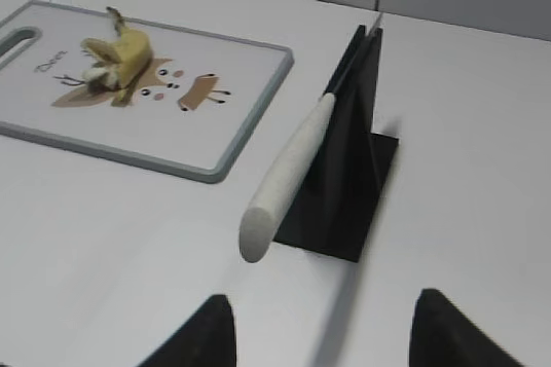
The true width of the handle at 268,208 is two centimetres.
